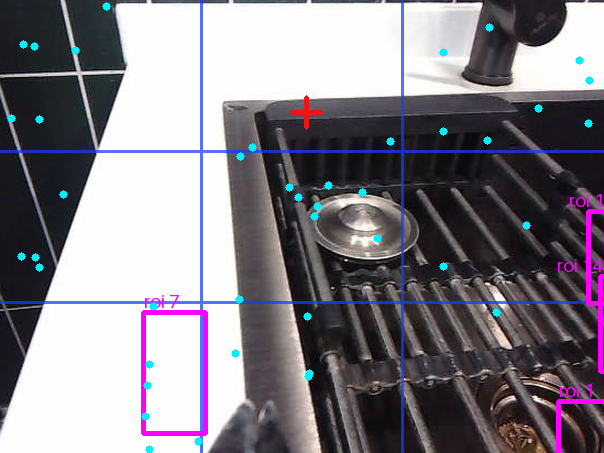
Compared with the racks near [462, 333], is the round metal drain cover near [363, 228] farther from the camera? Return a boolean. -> true
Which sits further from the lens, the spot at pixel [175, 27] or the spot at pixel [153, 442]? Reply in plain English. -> The spot at pixel [175, 27] is further.
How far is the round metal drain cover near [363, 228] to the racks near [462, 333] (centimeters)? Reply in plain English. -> Best guess: 10.4cm.
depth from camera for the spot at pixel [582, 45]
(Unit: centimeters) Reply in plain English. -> Around 56.2cm.
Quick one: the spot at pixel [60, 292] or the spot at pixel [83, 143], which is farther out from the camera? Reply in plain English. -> The spot at pixel [83, 143] is more distant.
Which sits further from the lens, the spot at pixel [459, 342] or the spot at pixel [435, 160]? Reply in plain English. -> the spot at pixel [435, 160]
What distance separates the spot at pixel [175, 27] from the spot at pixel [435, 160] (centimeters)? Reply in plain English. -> They're about 27.9cm apart.
